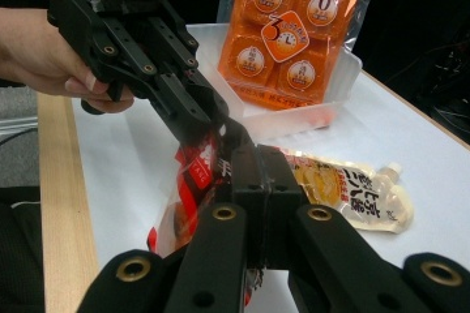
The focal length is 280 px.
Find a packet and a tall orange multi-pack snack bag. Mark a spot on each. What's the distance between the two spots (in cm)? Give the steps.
Packet: pixel (344, 185), depth ≈ 29.8 cm
Tall orange multi-pack snack bag: pixel (285, 33), depth ≈ 35.3 cm
Gap in the image plane ≈ 19.2 cm
Depth gap = 35.3 - 29.8 = 5.5 cm
Total distance = √(gap in the image plane² + depth gap²) = √(19.2² + 5.5²) = 20.0 cm
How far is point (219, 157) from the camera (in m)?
0.132
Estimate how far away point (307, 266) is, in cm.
7.0
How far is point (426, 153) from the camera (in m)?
0.386
